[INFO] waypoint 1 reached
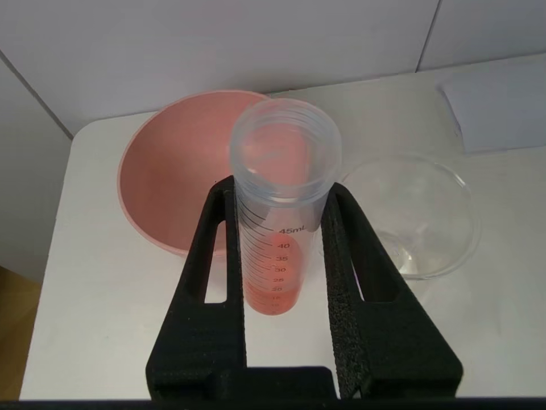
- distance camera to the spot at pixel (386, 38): 364 millimeters
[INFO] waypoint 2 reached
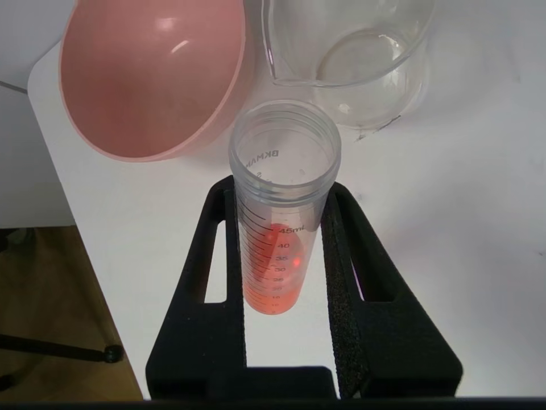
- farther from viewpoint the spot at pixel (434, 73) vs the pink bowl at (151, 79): The pink bowl at (151, 79)
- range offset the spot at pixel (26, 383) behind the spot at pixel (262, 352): 1089 millimeters
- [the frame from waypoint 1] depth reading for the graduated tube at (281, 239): 120 millimeters
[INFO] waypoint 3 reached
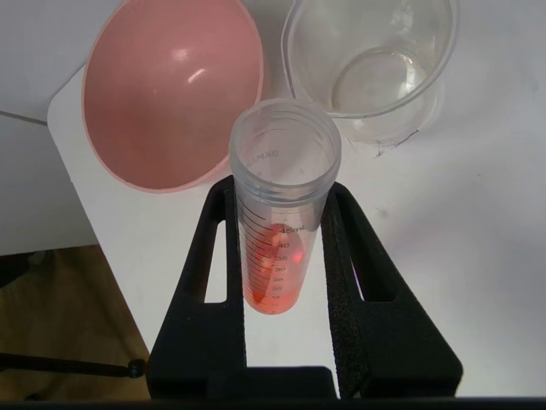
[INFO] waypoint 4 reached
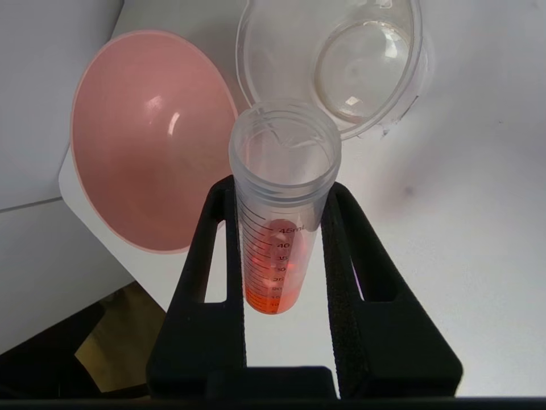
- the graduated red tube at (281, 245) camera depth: 122 millimeters
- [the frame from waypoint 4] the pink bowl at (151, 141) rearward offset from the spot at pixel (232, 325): 235 millimeters
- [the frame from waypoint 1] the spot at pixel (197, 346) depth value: 70 millimeters
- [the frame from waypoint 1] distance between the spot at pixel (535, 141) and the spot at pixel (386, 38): 166 millimeters
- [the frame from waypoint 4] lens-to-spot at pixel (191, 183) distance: 312 millimeters
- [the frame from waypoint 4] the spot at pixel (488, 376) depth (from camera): 263 millimeters
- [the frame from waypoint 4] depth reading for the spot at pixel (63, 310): 670 millimeters
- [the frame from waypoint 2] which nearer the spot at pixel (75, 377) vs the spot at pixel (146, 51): The spot at pixel (146, 51)
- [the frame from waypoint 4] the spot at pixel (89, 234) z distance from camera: 550 millimeters
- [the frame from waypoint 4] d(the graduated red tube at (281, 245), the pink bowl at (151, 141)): 227 millimeters
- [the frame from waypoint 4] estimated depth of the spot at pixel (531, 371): 252 millimeters
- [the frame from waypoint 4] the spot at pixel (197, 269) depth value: 89 millimeters
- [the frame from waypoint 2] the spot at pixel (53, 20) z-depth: 335 millimeters
